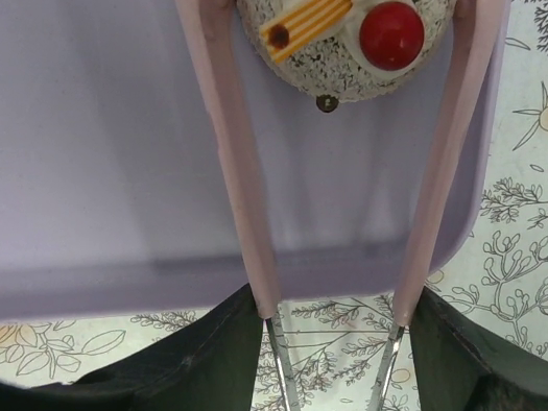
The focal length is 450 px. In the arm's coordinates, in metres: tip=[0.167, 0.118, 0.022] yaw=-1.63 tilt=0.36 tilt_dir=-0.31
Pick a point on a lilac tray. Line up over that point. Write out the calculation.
Lilac tray: at (62, 218)
Where the gripper would land: (332, 270)
Offset right in the image ≈ -0.088 m
Offset up in the image ≈ 0.024 m
Image right, in the arm's axes = (cos(yaw), sin(yaw)) = (cos(-1.63), sin(-1.63)) = (-0.059, -0.998)
Image up, in the arm's axes = (-sin(yaw), cos(yaw)) = (0.998, -0.059)
Move = offset right × image right + offset up × image up = -0.088 × (-0.059, -0.998) + 0.024 × (0.998, -0.059) = (0.029, 0.086) m
Target = tip + move = (0.167, 0.118) + (0.029, 0.086) = (0.196, 0.204) m
Length of the move = √(0.029² + 0.086²) = 0.091 m
Lined up before moving (within 0.02 m)? 0.091 ≥ 0.02, so no
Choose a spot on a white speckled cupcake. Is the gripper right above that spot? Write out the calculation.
White speckled cupcake: at (329, 71)
Where the gripper would land: (332, 270)
Offset right in the image ≈ -0.001 m
Offset up in the image ≈ 0.072 m
Image right, in the arm's axes = (cos(yaw), sin(yaw)) = (cos(-1.63), sin(-1.63)) = (-0.059, -0.998)
Image up, in the arm's axes = (-sin(yaw), cos(yaw)) = (0.998, -0.059)
Move = offset right × image right + offset up × image up = -0.001 × (-0.059, -0.998) + 0.072 × (0.998, -0.059) = (0.072, -0.003) m
Target = tip + move = (0.167, 0.118) + (0.072, -0.003) = (0.239, 0.115) m
Length of the move = √(0.072² + (-0.003)²) = 0.072 m
Lined up (within 0.02 m)? 0.072 ≥ 0.02, so no
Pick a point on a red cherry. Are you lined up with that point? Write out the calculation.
Red cherry: at (390, 32)
Where the gripper would land: (332, 270)
Offset right in the image ≈ 0.011 m
Offset up in the image ≈ 0.081 m
Image right, in the arm's axes = (cos(yaw), sin(yaw)) = (cos(-1.63), sin(-1.63)) = (-0.059, -0.998)
Image up, in the arm's axes = (-sin(yaw), cos(yaw)) = (0.998, -0.059)
Move = offset right × image right + offset up × image up = 0.011 × (-0.059, -0.998) + 0.081 × (0.998, -0.059) = (0.080, -0.016) m
Target = tip + move = (0.167, 0.118) + (0.080, -0.016) = (0.247, 0.102) m
Length of the move = √(0.080² + (-0.016)²) = 0.082 m
Lined up (within 0.02 m)? 0.082 ≥ 0.02, so no
